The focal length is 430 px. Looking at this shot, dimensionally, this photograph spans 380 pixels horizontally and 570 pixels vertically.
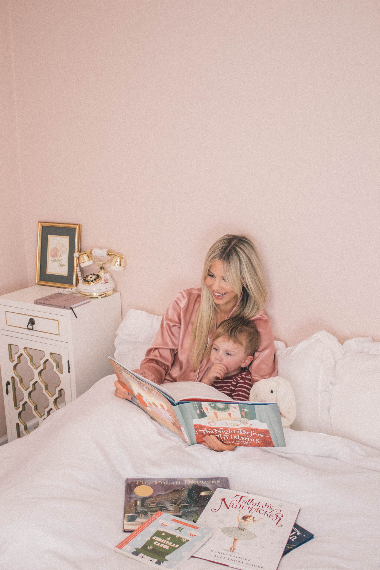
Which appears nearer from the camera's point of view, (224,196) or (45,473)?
(45,473)

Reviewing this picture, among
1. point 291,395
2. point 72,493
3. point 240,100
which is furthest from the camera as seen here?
point 240,100

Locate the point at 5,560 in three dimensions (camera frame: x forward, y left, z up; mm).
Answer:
(835, 362, -541)

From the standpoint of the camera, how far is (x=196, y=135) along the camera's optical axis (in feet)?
5.61

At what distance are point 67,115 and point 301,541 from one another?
1934 mm

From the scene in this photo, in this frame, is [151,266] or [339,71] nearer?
[339,71]

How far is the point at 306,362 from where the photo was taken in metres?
1.45

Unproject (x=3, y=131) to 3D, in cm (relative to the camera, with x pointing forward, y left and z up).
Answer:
(208, 91, 75)

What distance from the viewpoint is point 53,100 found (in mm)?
2041

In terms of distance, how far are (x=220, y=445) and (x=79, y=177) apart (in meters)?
1.44

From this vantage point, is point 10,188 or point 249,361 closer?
point 249,361

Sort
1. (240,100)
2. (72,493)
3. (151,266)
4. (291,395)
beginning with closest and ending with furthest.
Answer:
(72,493), (291,395), (240,100), (151,266)

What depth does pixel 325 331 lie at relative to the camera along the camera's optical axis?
1504 millimetres

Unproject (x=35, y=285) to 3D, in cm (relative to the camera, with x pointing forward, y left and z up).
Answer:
(221, 80, 0)

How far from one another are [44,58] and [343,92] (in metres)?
1.41

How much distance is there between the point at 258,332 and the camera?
5.00ft

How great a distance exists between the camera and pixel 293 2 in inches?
56.8

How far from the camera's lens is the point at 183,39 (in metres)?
1.67

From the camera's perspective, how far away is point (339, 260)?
1.53 metres

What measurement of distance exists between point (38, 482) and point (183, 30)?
64.4 inches

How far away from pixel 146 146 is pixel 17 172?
781mm

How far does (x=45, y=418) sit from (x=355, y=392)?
1.23m

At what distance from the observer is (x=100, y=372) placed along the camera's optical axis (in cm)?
195
